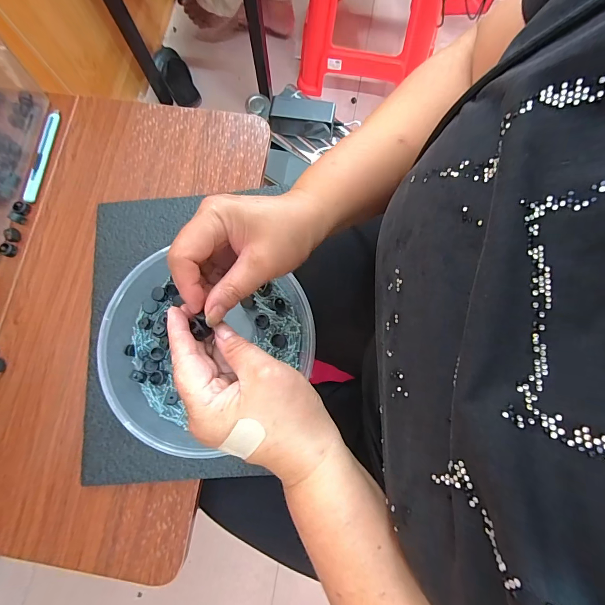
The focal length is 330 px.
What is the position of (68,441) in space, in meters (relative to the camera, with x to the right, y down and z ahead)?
(-0.278, 0.165, 0.397)

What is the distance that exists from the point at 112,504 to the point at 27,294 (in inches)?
11.61

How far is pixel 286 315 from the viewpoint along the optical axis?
385mm

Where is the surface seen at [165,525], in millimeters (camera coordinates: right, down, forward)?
(-149, 243, 363)

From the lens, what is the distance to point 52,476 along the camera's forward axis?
1.298 ft

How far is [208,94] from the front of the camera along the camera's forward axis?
1.19m

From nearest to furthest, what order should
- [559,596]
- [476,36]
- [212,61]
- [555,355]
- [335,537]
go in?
[559,596]
[555,355]
[335,537]
[476,36]
[212,61]

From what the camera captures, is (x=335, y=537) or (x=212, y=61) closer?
(x=335, y=537)

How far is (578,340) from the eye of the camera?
0.406 ft

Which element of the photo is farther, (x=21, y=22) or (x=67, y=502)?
(x=21, y=22)

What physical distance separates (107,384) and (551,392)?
38.6 centimetres

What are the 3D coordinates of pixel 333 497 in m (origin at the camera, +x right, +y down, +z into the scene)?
(0.018, 0.113, 0.193)

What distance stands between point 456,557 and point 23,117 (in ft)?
2.35

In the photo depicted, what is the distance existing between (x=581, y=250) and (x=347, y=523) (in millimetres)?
176

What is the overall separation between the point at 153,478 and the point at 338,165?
0.37m

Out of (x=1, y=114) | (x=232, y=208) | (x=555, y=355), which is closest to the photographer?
(x=555, y=355)

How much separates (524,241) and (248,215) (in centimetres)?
15.9

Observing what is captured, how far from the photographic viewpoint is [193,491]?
37.3 cm

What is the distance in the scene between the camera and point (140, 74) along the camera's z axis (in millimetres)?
1171

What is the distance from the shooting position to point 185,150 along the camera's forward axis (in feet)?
1.53

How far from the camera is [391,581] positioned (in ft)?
0.59

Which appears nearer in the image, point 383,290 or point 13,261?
point 383,290

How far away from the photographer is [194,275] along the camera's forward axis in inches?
8.94
